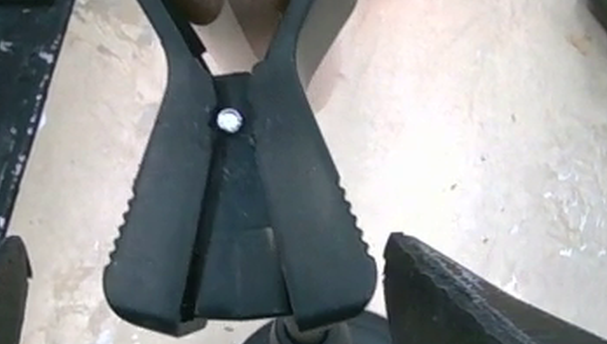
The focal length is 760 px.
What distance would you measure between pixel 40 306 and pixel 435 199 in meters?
0.214

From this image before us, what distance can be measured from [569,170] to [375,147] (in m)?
0.096

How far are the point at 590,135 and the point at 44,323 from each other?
0.980 ft

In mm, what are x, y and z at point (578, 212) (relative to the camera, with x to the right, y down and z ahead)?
(132, 20, 390)

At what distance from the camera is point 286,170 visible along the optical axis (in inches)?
4.43

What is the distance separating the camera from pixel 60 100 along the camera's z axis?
0.446 m

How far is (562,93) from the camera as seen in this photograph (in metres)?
0.418

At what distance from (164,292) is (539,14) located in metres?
0.379

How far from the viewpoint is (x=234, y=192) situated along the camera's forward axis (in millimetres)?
114

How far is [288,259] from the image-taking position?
0.108 m

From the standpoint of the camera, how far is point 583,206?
390 mm

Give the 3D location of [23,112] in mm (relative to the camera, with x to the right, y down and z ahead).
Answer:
(-170, -36, 441)

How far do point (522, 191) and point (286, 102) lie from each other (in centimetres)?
30.1

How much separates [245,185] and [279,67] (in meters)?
0.019

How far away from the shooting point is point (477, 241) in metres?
0.386

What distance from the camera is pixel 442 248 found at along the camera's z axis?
1.256 feet

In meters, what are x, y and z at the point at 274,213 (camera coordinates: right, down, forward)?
(-0.005, 0.006, 0.109)

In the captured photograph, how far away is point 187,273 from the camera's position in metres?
0.109
